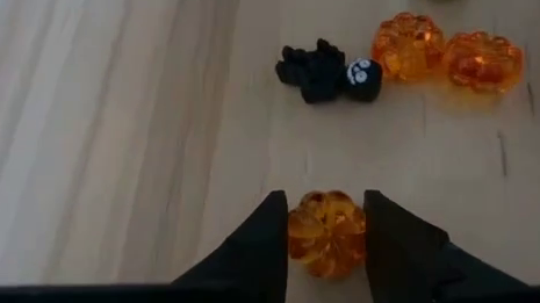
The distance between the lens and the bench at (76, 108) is 15.1 cm.
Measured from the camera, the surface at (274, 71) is 13.6 cm away.
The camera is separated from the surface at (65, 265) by 12.9 cm.
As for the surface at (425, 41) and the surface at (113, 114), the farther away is the surface at (113, 114).
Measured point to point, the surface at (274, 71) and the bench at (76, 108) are 7.9 cm apart.
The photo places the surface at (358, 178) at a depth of 11.5 cm.
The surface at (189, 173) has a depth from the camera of 13.0 cm.
